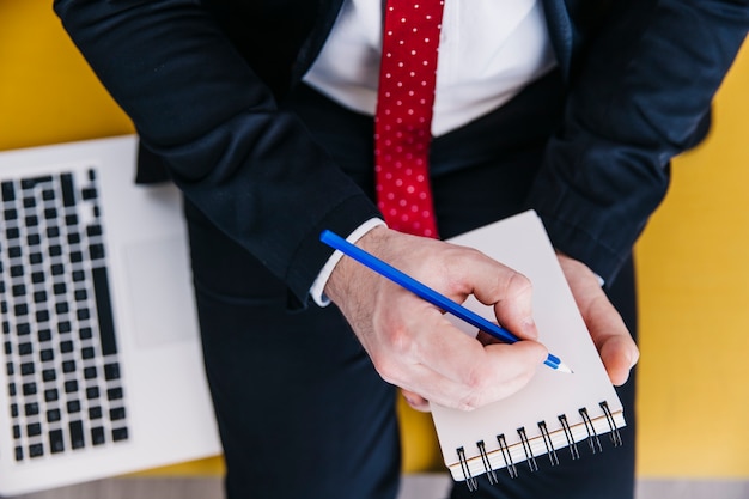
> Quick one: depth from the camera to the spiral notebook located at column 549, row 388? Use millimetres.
702 millimetres.
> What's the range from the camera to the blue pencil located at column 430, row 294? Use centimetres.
66.5 centimetres.
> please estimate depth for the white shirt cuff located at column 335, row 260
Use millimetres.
750 millimetres.
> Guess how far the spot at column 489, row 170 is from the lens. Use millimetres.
918 millimetres.
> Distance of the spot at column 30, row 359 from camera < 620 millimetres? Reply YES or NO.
NO.
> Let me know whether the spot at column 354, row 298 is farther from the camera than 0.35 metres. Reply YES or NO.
YES.
